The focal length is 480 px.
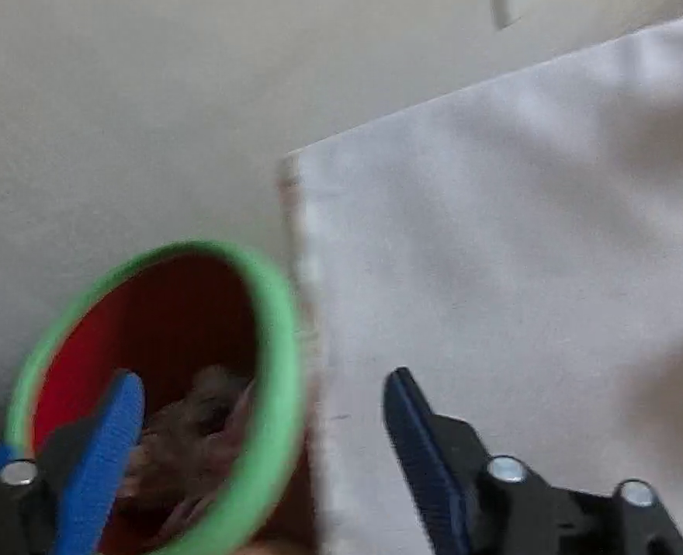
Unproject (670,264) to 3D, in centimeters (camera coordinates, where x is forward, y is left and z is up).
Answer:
(22.7, -19.1, 0.5)

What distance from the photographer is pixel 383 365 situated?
261mm

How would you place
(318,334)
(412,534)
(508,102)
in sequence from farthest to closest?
1. (508,102)
2. (318,334)
3. (412,534)

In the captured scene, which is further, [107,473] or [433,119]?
[433,119]

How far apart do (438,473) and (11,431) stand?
0.344 metres

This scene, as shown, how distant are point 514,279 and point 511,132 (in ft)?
0.386

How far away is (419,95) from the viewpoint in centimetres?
60.1

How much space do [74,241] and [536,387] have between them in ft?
1.537

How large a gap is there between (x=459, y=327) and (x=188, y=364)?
0.278 m

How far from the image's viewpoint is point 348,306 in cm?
28.8

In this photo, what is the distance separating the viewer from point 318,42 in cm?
47.7

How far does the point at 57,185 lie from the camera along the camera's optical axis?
41.6cm

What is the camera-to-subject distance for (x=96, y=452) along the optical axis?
0.271 ft

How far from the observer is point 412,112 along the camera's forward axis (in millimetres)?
357

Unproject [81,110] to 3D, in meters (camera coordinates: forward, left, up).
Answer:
(0.384, 0.242, 0.159)

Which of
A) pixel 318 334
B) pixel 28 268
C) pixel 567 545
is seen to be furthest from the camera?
pixel 28 268

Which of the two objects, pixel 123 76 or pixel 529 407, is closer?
pixel 529 407

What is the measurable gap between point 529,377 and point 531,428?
2.6cm

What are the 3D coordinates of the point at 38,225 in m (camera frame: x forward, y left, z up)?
(0.428, 0.317, 0.053)

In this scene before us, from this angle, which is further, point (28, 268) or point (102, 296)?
point (28, 268)

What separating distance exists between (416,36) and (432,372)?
45.4 centimetres

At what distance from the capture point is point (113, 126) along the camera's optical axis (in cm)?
41.3

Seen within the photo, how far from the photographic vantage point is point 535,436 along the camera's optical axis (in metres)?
0.214
